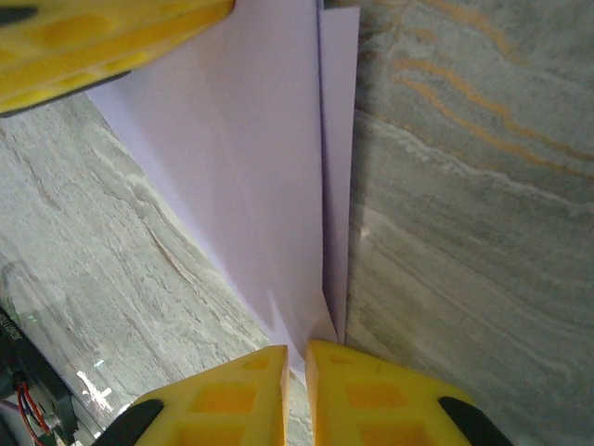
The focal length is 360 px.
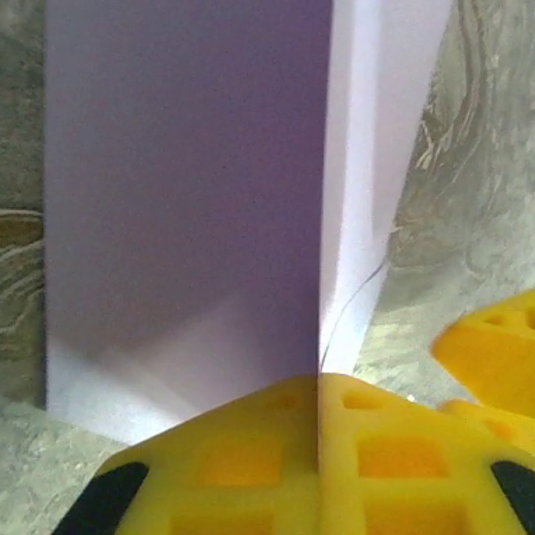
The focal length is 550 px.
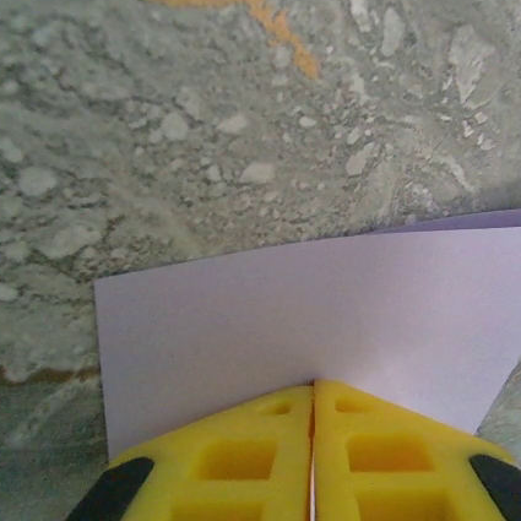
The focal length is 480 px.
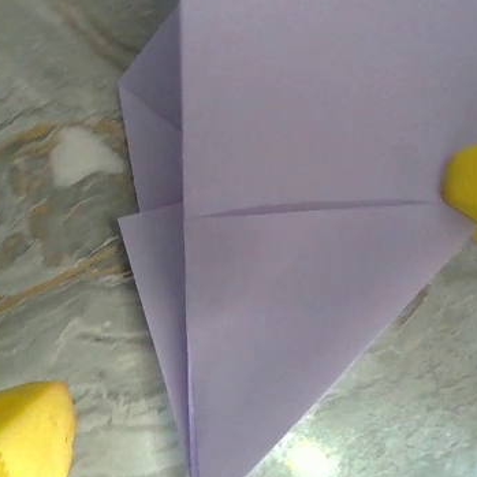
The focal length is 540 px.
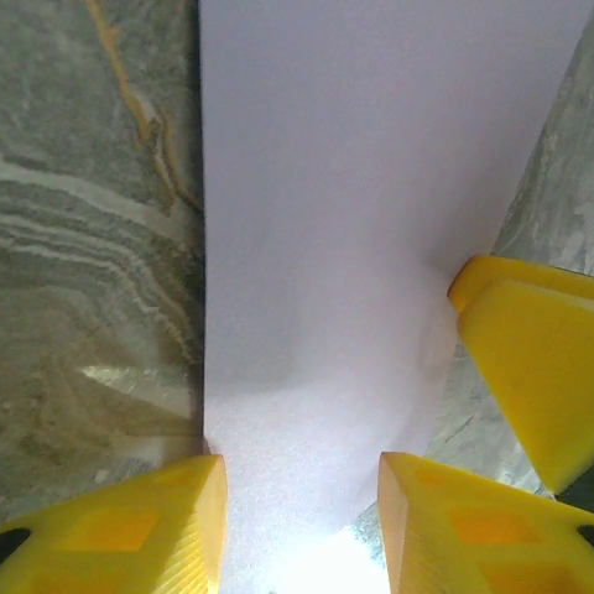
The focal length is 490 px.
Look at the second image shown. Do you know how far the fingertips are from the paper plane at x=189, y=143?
4.9 cm.
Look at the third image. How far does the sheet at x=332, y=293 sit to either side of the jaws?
0.4 cm right.
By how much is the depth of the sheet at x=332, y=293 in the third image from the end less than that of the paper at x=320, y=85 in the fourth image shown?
7.0 cm.
